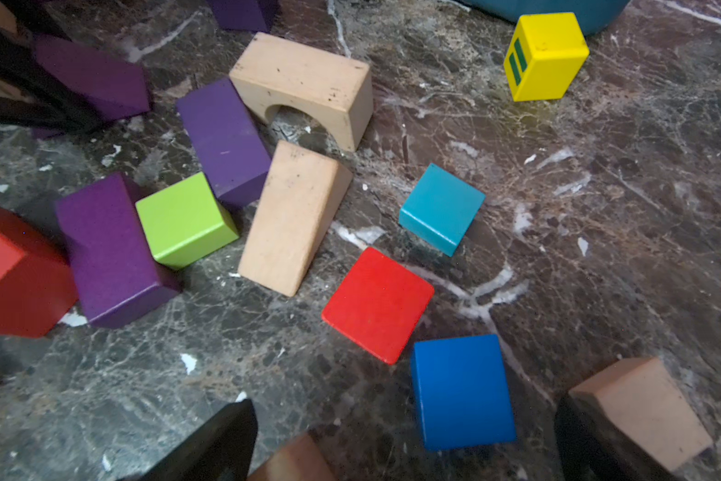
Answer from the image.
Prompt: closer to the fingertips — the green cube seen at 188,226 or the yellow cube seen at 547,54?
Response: The green cube.

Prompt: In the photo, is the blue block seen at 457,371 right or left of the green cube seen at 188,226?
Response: Right.

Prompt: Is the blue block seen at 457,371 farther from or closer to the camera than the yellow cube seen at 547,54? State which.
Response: Closer.

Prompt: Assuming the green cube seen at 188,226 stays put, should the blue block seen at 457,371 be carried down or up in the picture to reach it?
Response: Up.

